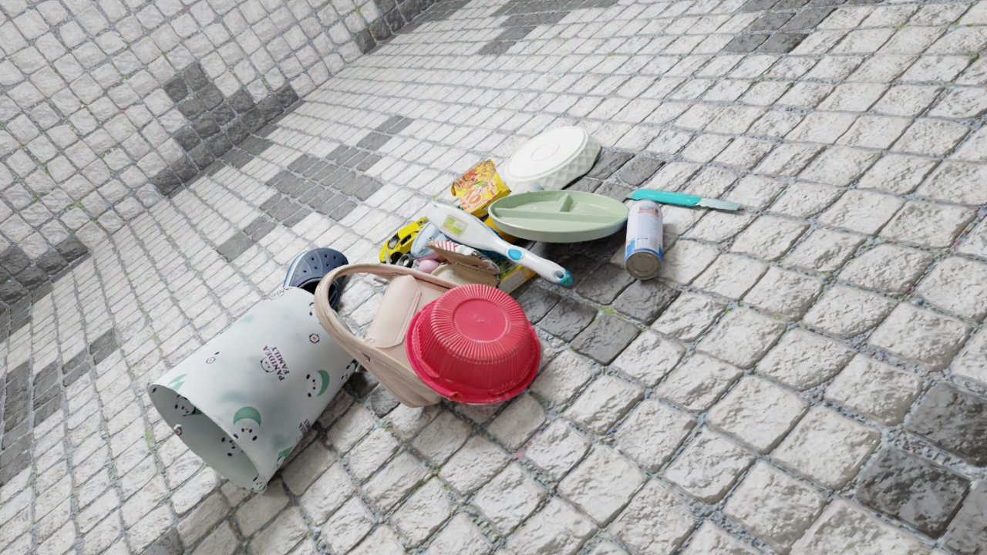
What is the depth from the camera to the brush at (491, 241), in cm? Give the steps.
Edges: (428, 208), (569, 286)
Physical size across the view ~ 25.8 cm
Size in pixels = sqrt((569 - 428)**2 + (286 - 208)**2) = 161 px
Focal length ~ 710 px
Depth = focal length * physical size / size in pixels = 710 * 25.8 / 161 = 113.8 cm
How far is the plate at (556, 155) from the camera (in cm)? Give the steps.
Edges: (509, 188), (590, 134)
Physical size across the view ~ 19.5 cm
Size in pixels = sqrt((590 - 509)**2 + (188 - 134)**2) = 97 px
Depth = focal length * physical size / size in pixels = 710 * 19.5 / 97 = 142.7 cm
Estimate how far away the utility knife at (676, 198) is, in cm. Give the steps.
Edges: (630, 193), (740, 207)
Physical size across the view ~ 17.7 cm
Size in pixels = sqrt((740 - 630)**2 + (207 - 193)**2) = 111 px
Depth = focal length * physical size / size in pixels = 710 * 17.7 / 111 = 113.2 cm
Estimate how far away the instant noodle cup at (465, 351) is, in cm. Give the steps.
Edges: (405, 344), (540, 344)
Physical size across the view ~ 18.5 cm
Size in pixels = 540 - 405 = 135 px
Depth = focal length * physical size / size in pixels = 710 * 18.5 / 135 = 97.3 cm
